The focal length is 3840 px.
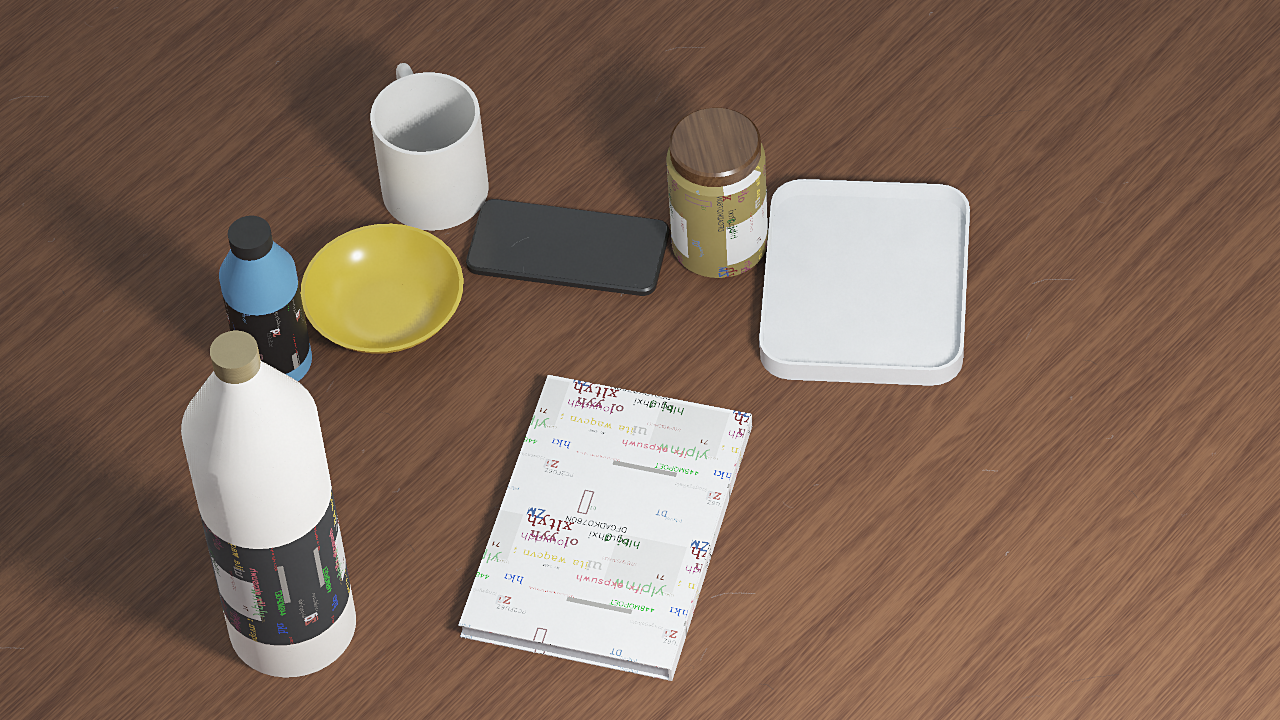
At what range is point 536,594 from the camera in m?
2.631

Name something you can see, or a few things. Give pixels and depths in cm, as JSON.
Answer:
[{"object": "tray", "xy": [865, 282], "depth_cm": 279.7}, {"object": "bowl", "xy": [382, 288], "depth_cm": 281.3}]

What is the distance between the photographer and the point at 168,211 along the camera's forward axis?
287.2 centimetres

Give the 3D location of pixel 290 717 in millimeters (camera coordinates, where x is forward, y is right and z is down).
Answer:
(2597, -236, 242)

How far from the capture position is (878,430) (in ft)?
8.923

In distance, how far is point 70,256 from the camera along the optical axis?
2850 mm

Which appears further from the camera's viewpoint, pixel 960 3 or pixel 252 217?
pixel 960 3

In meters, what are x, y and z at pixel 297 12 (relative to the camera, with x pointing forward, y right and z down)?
(2.988, -0.267, -0.271)

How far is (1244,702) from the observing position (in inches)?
101.18

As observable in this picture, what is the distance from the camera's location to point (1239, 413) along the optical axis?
2.714 m

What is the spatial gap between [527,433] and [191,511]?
0.243 m

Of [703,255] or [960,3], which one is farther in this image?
[960,3]

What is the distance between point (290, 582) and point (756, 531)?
34.4cm

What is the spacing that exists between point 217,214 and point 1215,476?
2.511 feet

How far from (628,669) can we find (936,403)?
0.309m

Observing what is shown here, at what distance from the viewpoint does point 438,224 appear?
9.331ft

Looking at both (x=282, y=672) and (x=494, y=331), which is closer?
(x=282, y=672)

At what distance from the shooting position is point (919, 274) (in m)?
2.799
